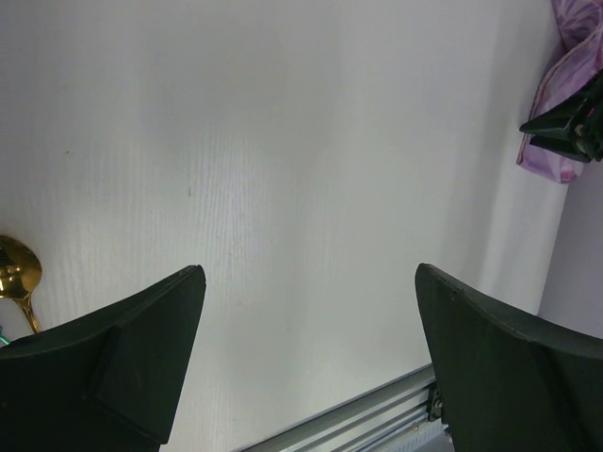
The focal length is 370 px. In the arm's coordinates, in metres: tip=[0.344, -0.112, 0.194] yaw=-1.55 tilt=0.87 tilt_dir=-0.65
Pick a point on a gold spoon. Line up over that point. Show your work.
Gold spoon: at (20, 264)
Going straight down, the gripper lands at: (179, 211)
Gap right in the picture ≈ -0.104 m
Gap up in the picture ≈ -0.019 m
Picture right, in the arm's axes = (cos(yaw), sin(yaw)) = (cos(-1.55), sin(-1.55)) = (0.021, -1.000)
Picture up, in the arm's axes = (-sin(yaw), cos(yaw)) = (1.000, 0.021)
Move = gap right × picture right + gap up × picture up = -0.104 × (0.021, -1.000) + (-0.019) × (1.000, 0.021) = (-0.021, 0.104) m
New position = tip + move = (0.344, -0.112) + (-0.021, 0.104) = (0.323, -0.008) m
Length of the move = √((-0.021)² + 0.104²) = 0.106 m
Lined up before moving (within 0.02 m)? 0.106 ≥ 0.02, so no
